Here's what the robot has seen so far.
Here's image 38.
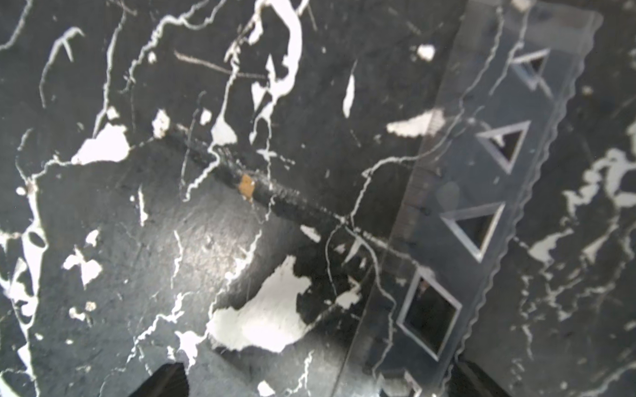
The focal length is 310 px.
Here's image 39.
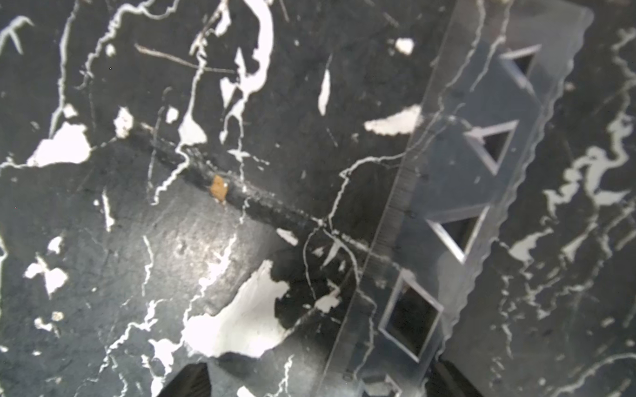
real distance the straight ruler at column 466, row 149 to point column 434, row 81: 0.7 inches.
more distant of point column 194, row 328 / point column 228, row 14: Point column 194, row 328.
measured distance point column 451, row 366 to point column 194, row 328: 3.2 inches.
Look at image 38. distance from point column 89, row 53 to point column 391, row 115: 3.8 inches.
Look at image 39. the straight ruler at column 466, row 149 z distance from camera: 3.3 inches.
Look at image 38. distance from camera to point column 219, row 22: 3.6 inches.
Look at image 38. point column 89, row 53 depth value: 3.9 inches.
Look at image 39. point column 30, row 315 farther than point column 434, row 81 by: 1.2 inches.
